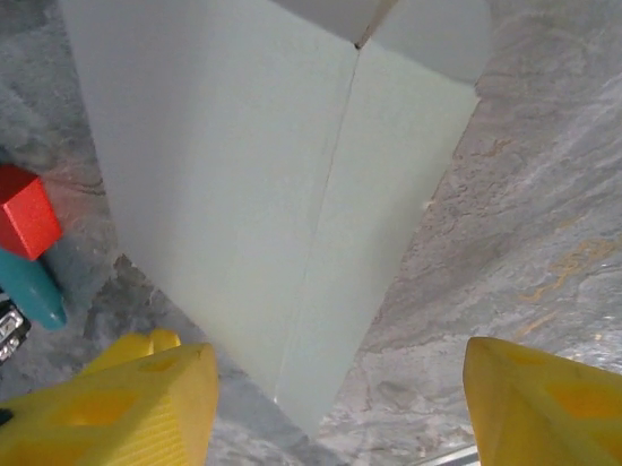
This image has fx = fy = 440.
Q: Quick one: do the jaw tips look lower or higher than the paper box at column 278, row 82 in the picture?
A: Lower.
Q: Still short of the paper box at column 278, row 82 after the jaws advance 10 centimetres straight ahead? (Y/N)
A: N.
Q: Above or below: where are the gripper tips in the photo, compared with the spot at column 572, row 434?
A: Above.
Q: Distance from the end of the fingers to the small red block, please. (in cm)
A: 28.4
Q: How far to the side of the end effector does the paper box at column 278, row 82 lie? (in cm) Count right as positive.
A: -1.6
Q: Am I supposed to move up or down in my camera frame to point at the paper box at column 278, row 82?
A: up
